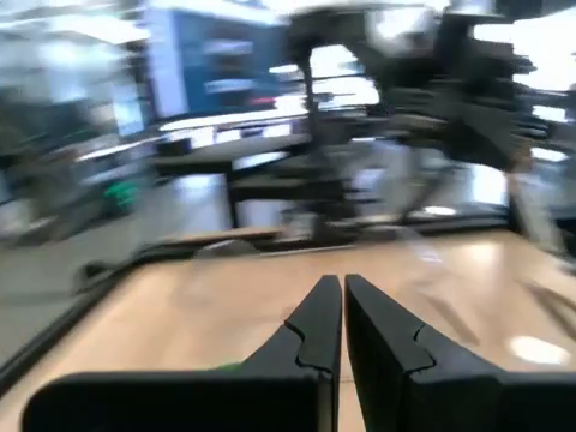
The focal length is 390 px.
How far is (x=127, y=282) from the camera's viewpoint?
69.8 cm

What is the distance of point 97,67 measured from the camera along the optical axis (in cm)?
446.7

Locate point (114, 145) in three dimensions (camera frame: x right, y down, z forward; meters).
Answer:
(-2.029, -0.823, 4.622)

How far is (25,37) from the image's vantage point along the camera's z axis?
13.677 ft

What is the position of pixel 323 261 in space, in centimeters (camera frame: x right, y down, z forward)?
(6.4, 8.0, 69.4)

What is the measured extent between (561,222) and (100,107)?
481.5 centimetres

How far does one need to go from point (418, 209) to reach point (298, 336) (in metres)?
0.737

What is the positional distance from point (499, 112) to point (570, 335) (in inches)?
10.11

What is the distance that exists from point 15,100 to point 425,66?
192.06 inches

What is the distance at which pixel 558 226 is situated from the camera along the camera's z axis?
2.382 ft

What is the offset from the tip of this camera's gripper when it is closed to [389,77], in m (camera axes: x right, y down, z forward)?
(0.114, -0.195, 0.377)

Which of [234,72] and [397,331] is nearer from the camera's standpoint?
[397,331]

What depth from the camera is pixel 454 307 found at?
1.616 ft

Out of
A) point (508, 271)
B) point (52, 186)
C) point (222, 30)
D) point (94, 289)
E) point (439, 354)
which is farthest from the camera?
point (52, 186)

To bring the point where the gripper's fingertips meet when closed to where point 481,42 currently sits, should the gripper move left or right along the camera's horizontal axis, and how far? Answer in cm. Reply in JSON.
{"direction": "right", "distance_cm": 18.8}

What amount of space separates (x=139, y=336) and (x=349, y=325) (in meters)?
0.492

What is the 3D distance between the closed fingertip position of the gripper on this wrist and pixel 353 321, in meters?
0.022

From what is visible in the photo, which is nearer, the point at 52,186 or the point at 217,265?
the point at 217,265

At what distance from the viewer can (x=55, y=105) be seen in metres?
4.314

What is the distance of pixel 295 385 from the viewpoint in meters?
0.035

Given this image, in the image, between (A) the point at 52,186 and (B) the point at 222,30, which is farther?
(A) the point at 52,186

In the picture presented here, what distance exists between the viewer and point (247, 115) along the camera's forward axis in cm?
153.0

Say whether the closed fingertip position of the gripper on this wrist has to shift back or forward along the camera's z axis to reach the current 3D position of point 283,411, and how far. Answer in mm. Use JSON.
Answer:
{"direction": "back", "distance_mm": 73}

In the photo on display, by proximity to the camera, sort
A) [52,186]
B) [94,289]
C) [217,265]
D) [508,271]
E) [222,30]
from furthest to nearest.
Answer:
[52,186], [222,30], [217,265], [94,289], [508,271]

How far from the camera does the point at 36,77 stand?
4.218m

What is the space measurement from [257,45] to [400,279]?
1.248 metres

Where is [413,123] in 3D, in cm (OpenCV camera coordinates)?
(13.4, -9.9, 41.0)
